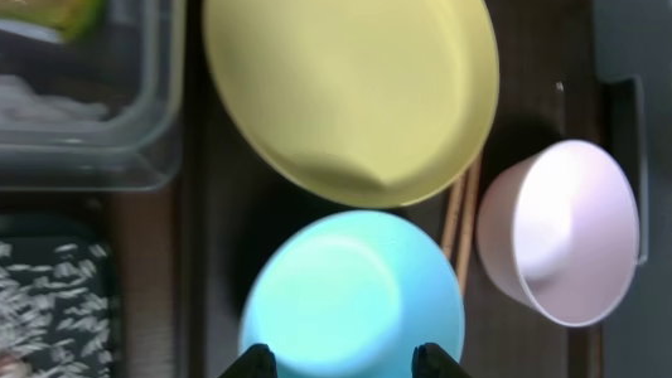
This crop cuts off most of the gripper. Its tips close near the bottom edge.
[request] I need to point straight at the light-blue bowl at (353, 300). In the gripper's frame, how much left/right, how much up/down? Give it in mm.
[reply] right by 8 millimeters; down by 79 millimeters
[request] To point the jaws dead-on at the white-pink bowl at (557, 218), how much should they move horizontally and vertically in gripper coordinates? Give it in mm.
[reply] right by 165 millimeters; down by 63 millimeters
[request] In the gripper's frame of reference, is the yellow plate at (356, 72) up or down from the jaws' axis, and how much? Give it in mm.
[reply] up by 43 millimeters
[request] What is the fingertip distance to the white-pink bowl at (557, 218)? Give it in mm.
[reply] 273 millimeters
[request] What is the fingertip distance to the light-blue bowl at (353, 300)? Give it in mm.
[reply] 150 millimeters
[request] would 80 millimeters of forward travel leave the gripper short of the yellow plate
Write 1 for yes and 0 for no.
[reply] 1
